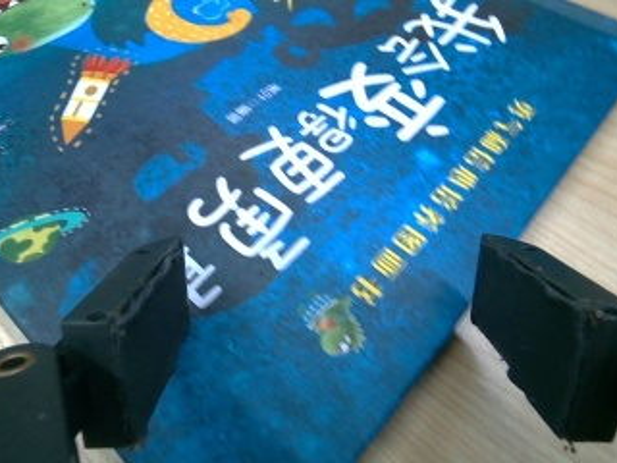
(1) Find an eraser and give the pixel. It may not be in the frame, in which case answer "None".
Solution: None
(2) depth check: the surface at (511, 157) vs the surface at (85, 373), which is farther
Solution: The surface at (511, 157).
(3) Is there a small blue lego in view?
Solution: Nope.
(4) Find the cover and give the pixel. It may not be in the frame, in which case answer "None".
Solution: (274, 145)
